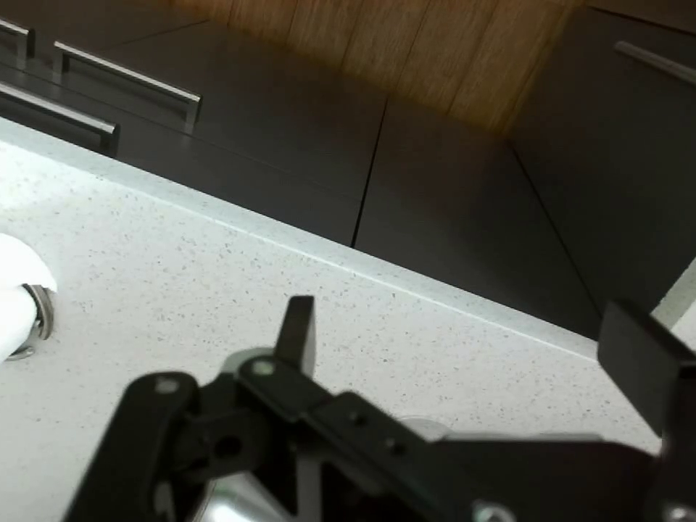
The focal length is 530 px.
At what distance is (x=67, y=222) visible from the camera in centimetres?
44.3

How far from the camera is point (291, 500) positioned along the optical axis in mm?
103

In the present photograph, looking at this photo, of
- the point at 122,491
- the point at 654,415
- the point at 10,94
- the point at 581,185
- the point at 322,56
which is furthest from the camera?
the point at 322,56

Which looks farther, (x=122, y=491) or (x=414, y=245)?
(x=414, y=245)

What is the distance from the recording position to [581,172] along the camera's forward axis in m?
0.772

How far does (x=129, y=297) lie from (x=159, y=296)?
29 millimetres

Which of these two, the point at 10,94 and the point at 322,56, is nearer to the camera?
the point at 10,94

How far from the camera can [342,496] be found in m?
0.103

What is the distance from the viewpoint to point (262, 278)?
1.490 feet

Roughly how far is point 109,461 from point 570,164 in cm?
85.4

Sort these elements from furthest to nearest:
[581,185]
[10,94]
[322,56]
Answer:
1. [322,56]
2. [581,185]
3. [10,94]

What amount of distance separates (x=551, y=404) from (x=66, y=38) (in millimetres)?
768

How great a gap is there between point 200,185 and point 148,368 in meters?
0.185

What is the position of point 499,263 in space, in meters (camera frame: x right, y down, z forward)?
(0.175, 0.003, 0.610)

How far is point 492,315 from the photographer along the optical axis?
1.531 feet

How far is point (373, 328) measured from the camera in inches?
18.63

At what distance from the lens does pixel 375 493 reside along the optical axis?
0.079 m

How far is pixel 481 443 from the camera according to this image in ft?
0.316

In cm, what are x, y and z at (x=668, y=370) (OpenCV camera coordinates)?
(7.7, 2.6, 12.5)

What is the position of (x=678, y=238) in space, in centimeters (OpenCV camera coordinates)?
(30.9, -2.1, 49.1)

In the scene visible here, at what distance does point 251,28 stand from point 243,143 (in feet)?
2.562

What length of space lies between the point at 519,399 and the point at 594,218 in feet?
0.989
